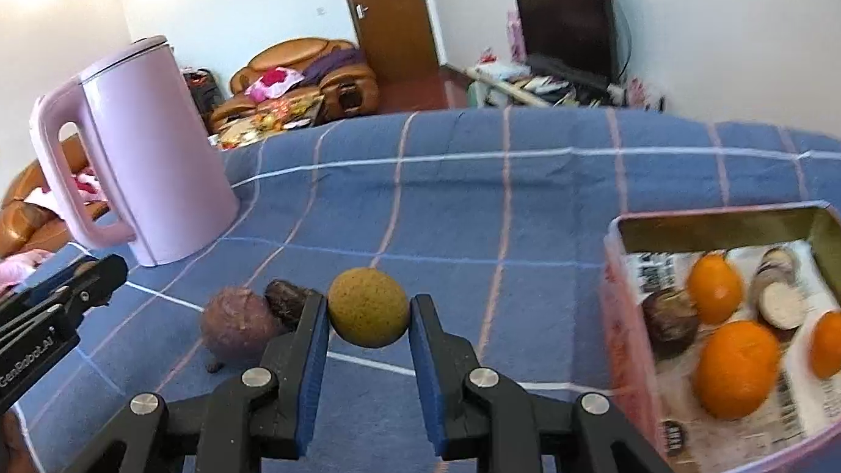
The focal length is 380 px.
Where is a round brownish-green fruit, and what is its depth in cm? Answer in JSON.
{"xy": [366, 301], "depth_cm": 11.1}
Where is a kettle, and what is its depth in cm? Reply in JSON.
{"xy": [159, 169], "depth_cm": 31.6}
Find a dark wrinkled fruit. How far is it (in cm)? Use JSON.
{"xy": [287, 299], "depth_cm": 21.2}
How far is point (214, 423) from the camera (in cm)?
6.2
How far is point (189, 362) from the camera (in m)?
0.219
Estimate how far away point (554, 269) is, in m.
0.214
